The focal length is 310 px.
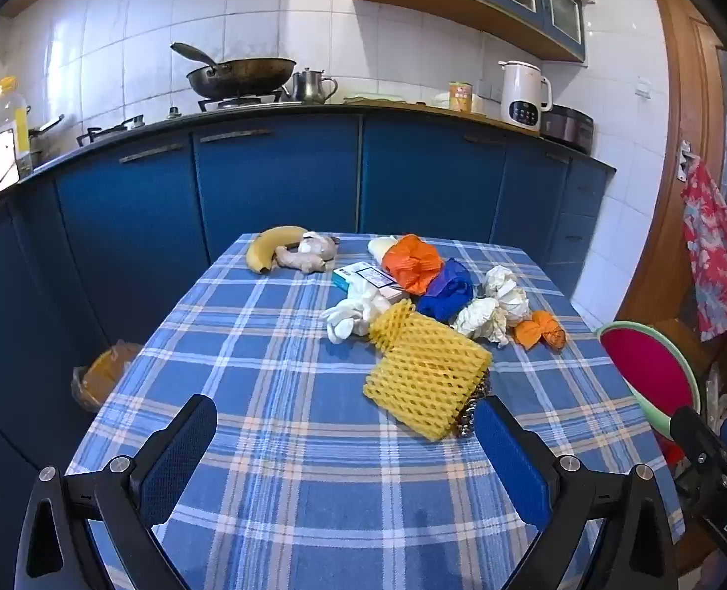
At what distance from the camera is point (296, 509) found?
0.158m

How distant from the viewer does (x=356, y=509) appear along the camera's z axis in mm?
162

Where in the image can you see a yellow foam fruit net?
(424,372)

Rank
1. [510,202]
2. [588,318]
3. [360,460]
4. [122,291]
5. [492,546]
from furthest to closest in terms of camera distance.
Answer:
[588,318]
[510,202]
[122,291]
[360,460]
[492,546]

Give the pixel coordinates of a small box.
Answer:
[366, 273]

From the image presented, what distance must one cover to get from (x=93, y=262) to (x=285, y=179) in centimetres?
53.1

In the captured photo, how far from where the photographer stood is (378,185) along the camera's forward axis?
0.732 meters

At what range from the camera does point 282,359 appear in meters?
0.278

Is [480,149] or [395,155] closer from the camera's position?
[395,155]

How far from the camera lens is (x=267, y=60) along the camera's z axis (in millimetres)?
597

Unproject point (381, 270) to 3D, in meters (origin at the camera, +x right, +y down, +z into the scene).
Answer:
(0.026, -0.035, 0.438)

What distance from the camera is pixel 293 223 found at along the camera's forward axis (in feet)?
2.329

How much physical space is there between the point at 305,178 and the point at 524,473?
2.294 feet

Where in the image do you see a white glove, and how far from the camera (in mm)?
(354, 311), 293 mm

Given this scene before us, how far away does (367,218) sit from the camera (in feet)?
2.528

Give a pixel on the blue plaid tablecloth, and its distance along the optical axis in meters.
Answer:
(280,366), 0.270 meters

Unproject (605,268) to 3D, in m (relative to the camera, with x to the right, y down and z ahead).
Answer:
(1.200, -0.146, 1.170)

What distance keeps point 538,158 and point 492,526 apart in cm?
106.9

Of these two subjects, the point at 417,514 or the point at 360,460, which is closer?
the point at 417,514

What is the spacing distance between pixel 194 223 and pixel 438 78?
1163mm

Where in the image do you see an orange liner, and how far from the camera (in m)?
(102, 374), 0.591 m

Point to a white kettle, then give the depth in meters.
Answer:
[524,94], 0.834 meters

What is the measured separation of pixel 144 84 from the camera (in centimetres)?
69.6
